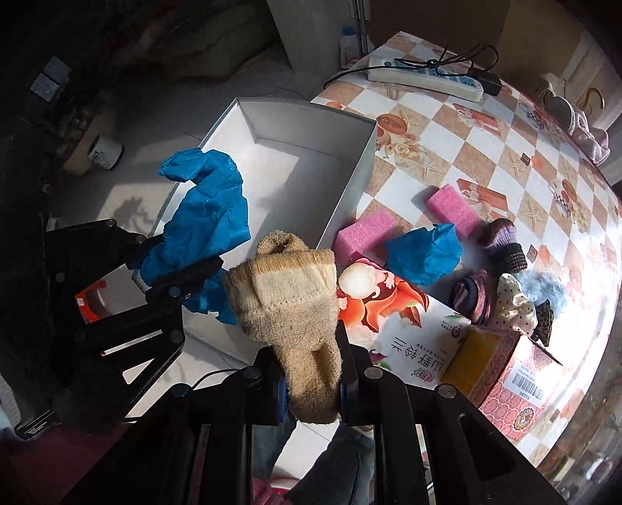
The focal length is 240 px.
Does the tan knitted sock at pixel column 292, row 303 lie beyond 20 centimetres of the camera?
No.

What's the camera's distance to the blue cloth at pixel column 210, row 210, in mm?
Approximately 112 millimetres.

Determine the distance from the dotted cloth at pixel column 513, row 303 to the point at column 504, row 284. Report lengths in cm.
Approximately 2.5 centimetres.

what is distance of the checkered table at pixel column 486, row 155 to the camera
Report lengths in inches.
Approximately 11.2 inches.

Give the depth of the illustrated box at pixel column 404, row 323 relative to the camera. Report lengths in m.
Approximately 0.217 metres.

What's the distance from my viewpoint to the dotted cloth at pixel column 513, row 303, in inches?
Approximately 7.5 inches.

